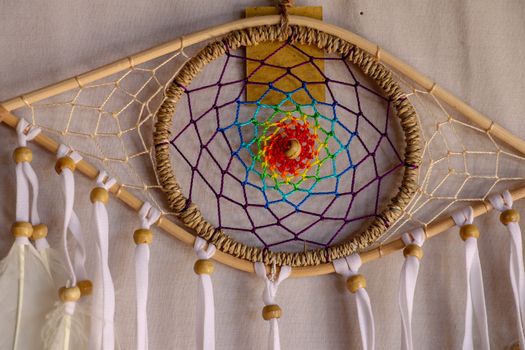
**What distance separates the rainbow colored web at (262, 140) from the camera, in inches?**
I'd say 27.1 inches.

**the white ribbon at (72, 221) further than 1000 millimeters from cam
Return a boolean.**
False

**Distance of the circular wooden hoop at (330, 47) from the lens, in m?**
It's 0.690 meters away.

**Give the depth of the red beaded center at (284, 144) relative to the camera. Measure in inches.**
About 26.7 inches from the camera.

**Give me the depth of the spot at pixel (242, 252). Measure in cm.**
67.6 centimeters, roughly.

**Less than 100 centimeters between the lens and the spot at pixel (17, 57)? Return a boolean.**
True

